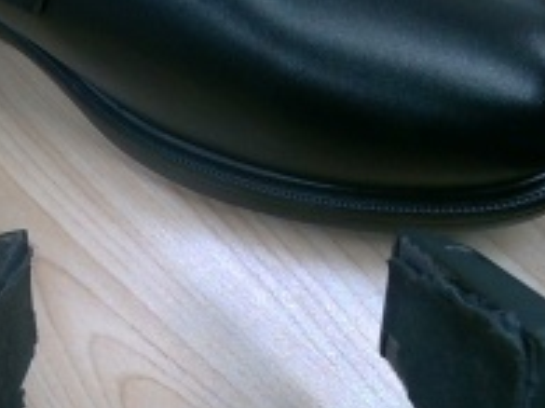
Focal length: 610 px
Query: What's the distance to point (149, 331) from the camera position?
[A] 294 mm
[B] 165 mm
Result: [B] 165 mm
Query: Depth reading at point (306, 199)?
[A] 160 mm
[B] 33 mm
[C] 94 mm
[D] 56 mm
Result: [A] 160 mm
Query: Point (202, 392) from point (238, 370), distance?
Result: 11 mm
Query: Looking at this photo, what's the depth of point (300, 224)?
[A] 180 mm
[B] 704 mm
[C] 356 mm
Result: [A] 180 mm
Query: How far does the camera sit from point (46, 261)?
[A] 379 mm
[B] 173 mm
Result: [B] 173 mm
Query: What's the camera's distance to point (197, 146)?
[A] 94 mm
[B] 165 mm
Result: [B] 165 mm
